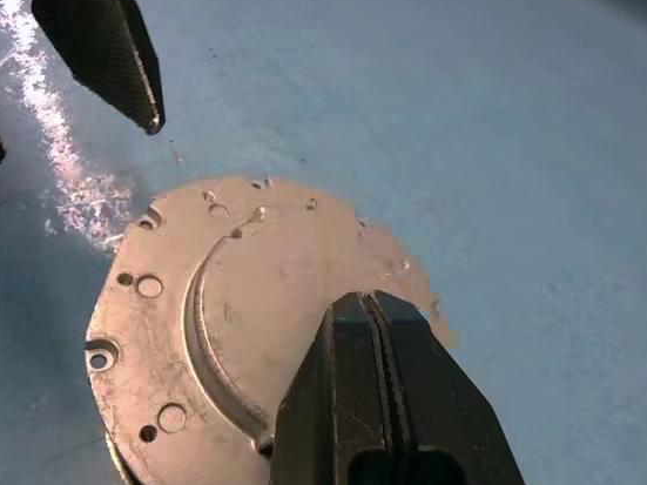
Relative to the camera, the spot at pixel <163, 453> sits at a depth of 83 millimetres.
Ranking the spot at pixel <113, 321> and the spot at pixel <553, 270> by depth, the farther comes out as the spot at pixel <553, 270>.
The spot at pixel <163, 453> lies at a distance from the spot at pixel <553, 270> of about 189 millimetres.
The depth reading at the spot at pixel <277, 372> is 93 millimetres.
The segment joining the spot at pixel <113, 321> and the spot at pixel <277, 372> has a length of 37 millimetres.
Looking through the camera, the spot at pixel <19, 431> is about 126 millimetres away.
